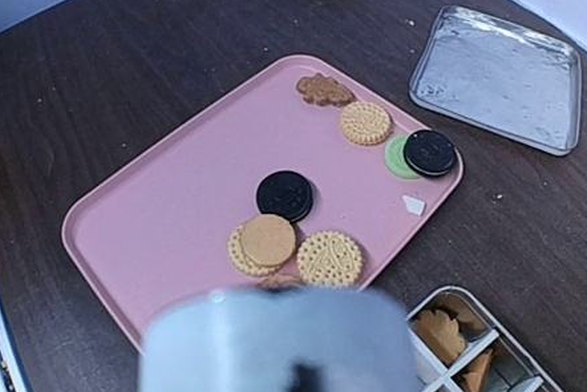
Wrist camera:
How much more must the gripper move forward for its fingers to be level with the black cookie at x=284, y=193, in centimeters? approximately 25.3 cm
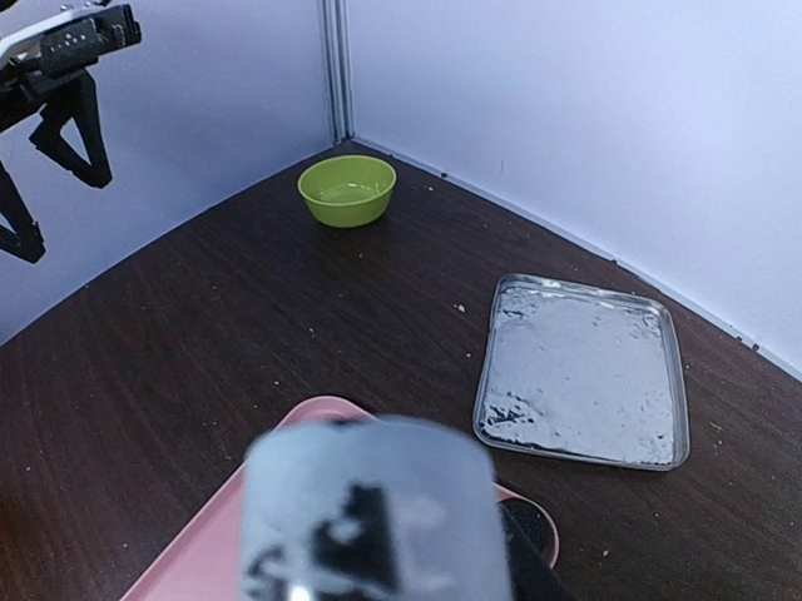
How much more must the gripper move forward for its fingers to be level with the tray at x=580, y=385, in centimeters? approximately 21.8 cm
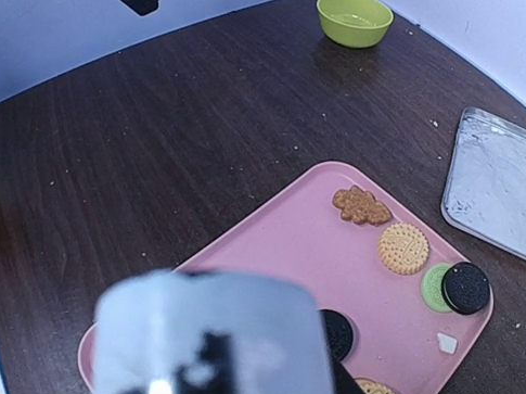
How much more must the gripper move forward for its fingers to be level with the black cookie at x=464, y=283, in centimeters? approximately 12.3 cm
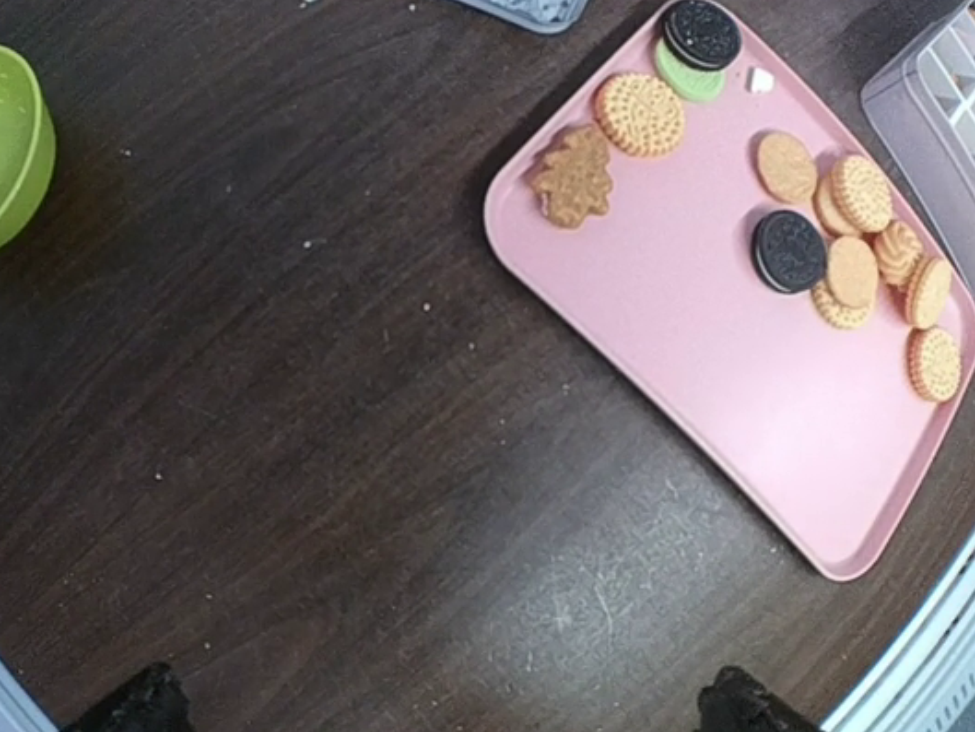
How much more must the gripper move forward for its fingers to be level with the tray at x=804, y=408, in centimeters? approximately 21.1 cm
